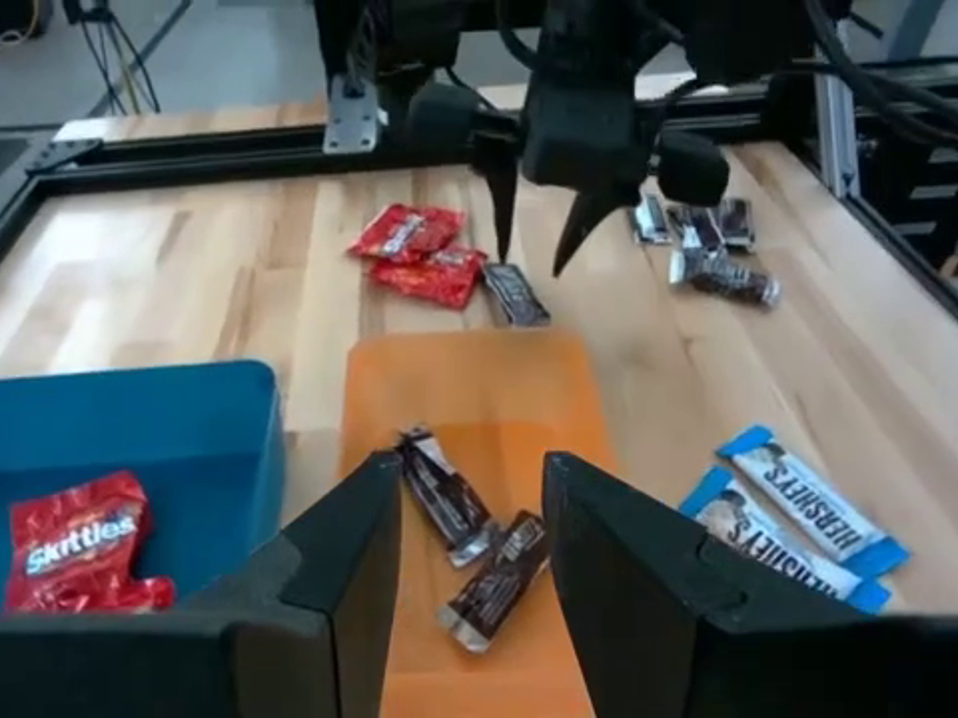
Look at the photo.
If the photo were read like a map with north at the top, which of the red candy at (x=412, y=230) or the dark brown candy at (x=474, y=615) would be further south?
The dark brown candy.
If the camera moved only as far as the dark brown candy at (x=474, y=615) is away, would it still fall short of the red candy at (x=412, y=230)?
Yes.
